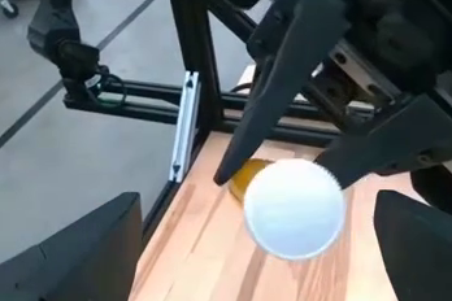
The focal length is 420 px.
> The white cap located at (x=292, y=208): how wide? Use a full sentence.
The white cap located at (x=292, y=208) measures 27 mm across.
